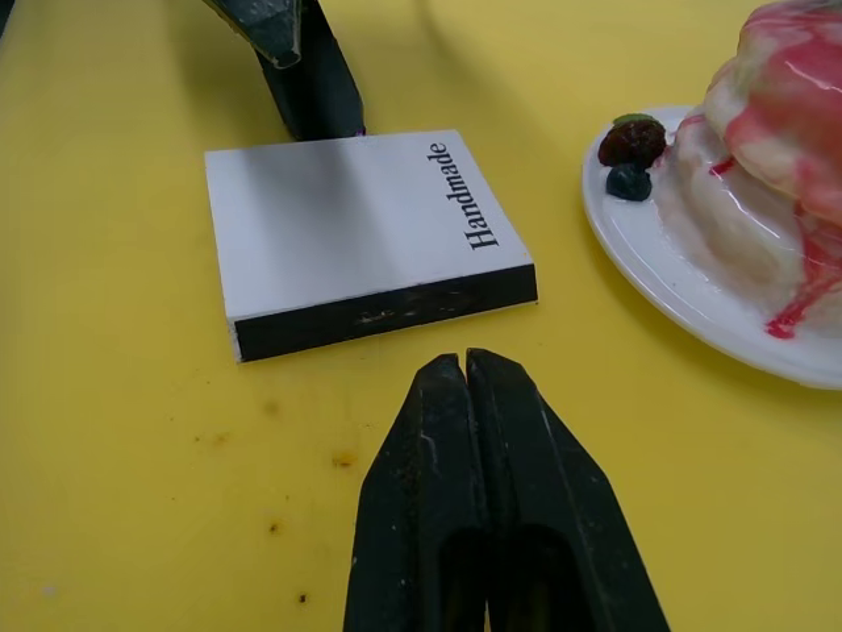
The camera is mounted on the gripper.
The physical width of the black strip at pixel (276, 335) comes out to 1.1 cm.
